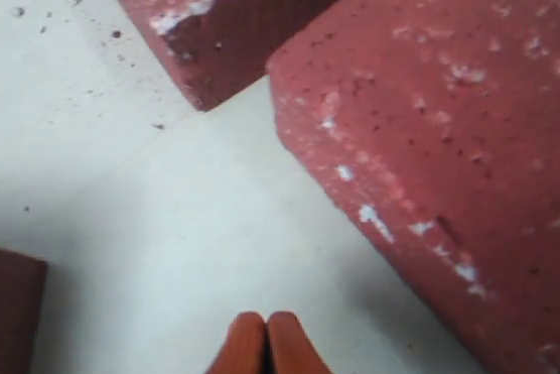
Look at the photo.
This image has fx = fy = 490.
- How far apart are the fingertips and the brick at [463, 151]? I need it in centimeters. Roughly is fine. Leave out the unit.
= 7
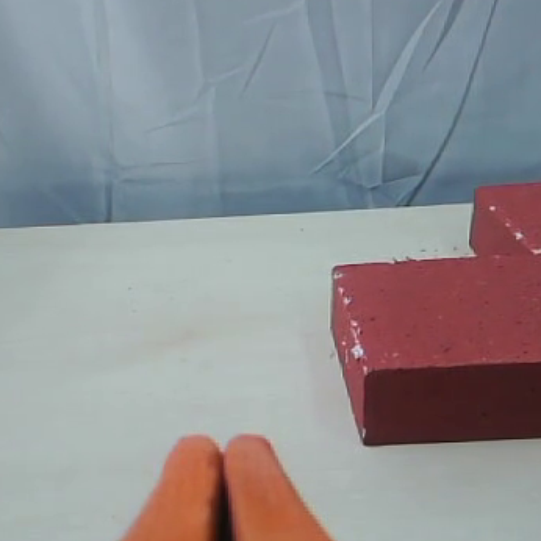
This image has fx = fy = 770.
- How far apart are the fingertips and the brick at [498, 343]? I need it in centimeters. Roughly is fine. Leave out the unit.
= 32
